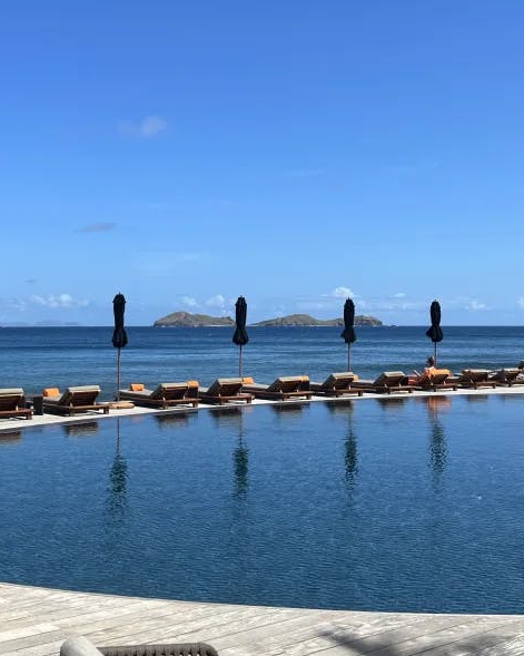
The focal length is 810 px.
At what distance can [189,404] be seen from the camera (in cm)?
2142

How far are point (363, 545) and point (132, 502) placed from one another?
3.36 metres

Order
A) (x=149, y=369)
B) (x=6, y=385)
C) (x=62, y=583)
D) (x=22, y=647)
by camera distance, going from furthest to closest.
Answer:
1. (x=149, y=369)
2. (x=6, y=385)
3. (x=62, y=583)
4. (x=22, y=647)

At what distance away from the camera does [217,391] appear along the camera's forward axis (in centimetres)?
2210

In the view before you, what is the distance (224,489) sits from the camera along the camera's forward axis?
11.4 m

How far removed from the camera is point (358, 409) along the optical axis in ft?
69.3

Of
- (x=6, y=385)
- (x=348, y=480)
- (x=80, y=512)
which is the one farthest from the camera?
(x=6, y=385)

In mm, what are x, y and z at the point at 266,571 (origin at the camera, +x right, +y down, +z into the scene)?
(39, 2277, 7662)

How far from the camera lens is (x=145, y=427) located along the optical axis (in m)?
17.8

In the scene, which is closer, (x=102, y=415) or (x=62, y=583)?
(x=62, y=583)

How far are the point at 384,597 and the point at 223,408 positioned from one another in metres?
14.5

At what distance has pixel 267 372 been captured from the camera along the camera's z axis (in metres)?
54.4

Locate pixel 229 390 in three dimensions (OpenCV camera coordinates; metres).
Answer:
(-0.89, 1.70, 22.16)

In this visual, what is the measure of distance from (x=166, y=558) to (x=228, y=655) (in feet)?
11.1

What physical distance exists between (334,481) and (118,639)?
276 inches

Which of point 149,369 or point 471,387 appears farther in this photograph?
point 149,369

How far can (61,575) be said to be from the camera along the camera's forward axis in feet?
24.8

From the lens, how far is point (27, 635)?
521 centimetres

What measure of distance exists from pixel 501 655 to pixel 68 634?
269 cm

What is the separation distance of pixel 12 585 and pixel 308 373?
152ft

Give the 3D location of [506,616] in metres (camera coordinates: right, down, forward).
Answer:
(1.66, 1.96, 5.64)

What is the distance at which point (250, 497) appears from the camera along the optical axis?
10.9 meters

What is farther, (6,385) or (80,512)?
(6,385)
